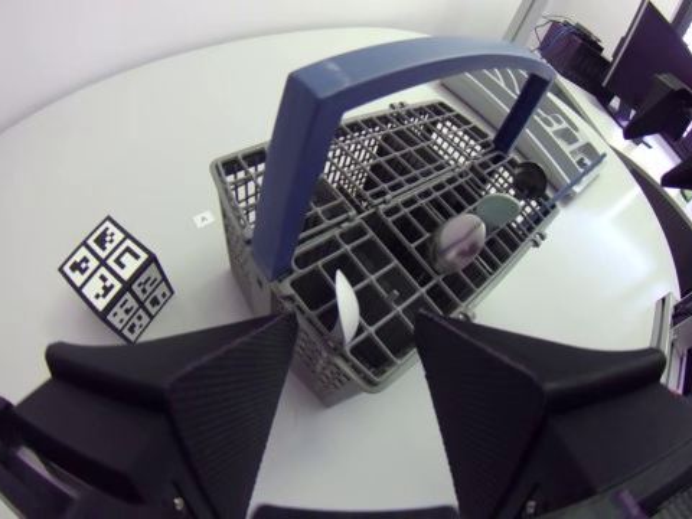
The distance between the lens and the spot at (541, 114) is 57.4 cm.
The depth gap between the white spoon at (345, 306) and the farther pale green spoon at (499, 212) is 5.3 cm.
Comparing the spot at (136, 74) and the metal spoon at (460, 241), the smaller distance from the camera belongs to the metal spoon at (460, 241).
Between the spot at (500, 56) and the spot at (178, 25), the one that comes first in depth is the spot at (500, 56).
Between the spot at (385, 88) and the spot at (208, 101), the greater distance from the camera belongs to the spot at (208, 101).
The estimated depth of the spot at (139, 124) from the camera is 33.1 cm.
